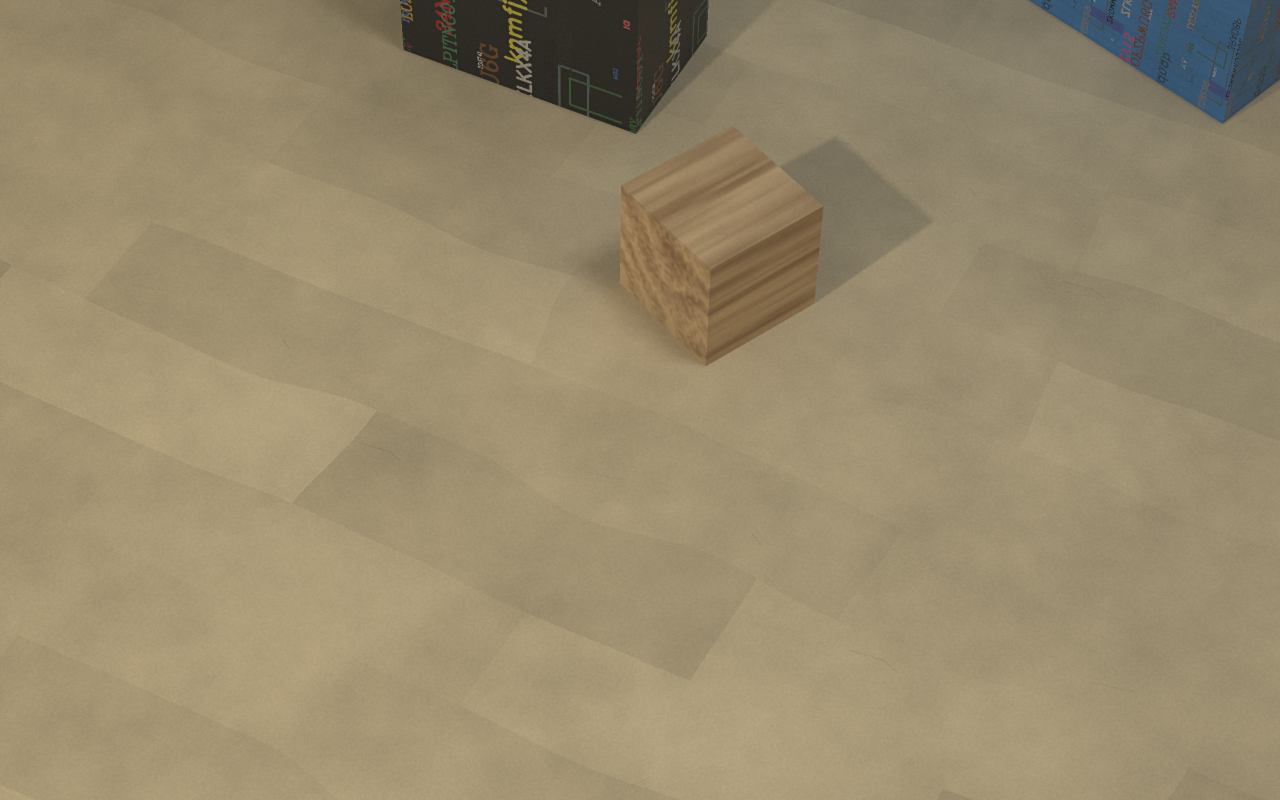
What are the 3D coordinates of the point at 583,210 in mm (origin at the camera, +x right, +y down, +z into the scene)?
(-21, -71, 1032)

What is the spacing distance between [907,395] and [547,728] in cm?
18.8

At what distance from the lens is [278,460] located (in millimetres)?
952

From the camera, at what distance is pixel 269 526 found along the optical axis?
93.4 centimetres

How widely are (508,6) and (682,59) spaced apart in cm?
7.7

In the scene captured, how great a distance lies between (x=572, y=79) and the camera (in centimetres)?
105.3

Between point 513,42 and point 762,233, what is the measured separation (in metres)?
0.155

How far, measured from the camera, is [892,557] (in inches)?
36.57

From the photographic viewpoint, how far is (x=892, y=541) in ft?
3.062

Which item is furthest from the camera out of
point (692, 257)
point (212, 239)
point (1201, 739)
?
point (212, 239)

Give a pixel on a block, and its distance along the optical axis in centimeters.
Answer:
[719,244], 95.2 centimeters

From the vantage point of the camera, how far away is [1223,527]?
939mm

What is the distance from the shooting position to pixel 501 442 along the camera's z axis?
95.9 cm

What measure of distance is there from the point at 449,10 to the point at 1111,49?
0.855ft

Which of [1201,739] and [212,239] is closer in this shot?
[1201,739]

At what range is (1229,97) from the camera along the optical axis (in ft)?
3.466

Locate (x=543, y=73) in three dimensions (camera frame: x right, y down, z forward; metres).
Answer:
(-0.037, -0.125, 1.058)

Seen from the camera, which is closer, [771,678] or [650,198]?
[771,678]
